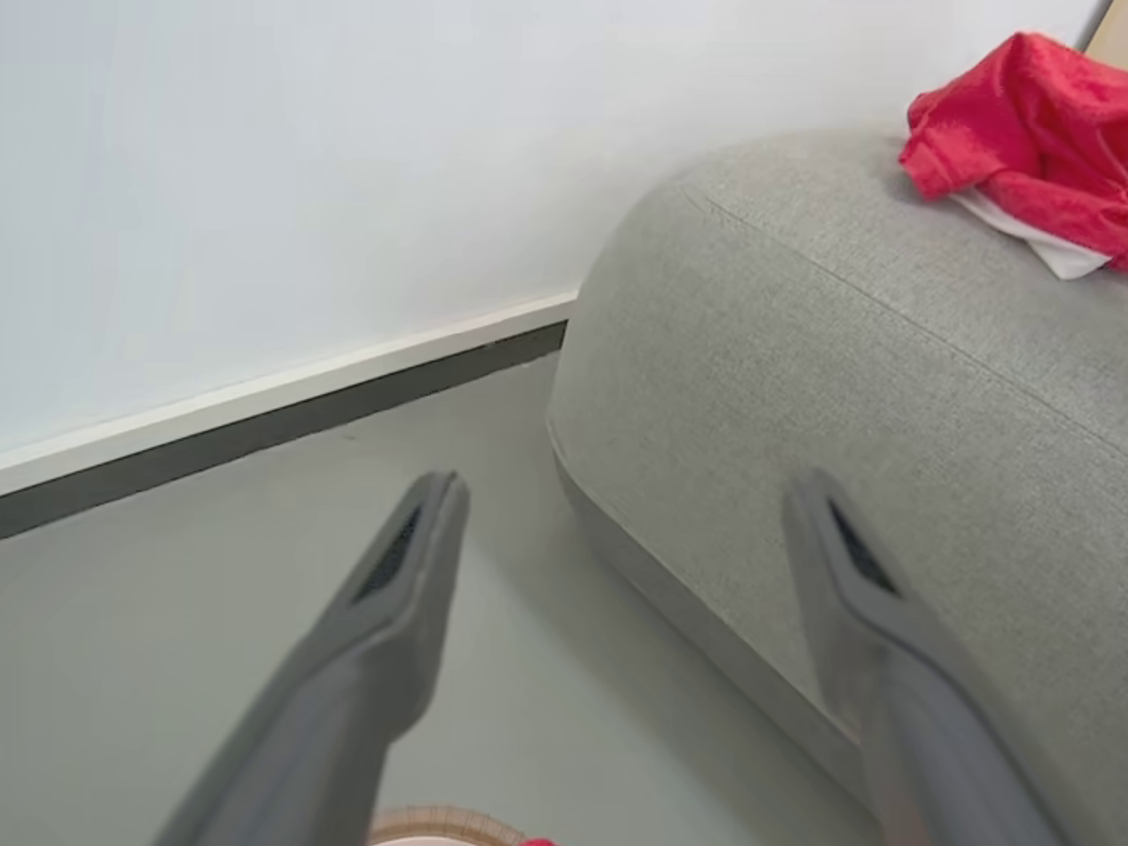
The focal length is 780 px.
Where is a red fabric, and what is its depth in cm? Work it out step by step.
Position in the image: (1056, 130)
Endpoints: (1061, 236), (1115, 69)
Size in the image = sqrt((1115 - 1061)**2 + (236 - 69)**2) = 176 px
Actual size ~ 9.1 cm
Depth = focal length * actual size / size in the image = 780 * 9.1 / 176 = 40.3 cm
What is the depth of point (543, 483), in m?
0.712
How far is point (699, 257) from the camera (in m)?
0.448
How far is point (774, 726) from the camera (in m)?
0.571
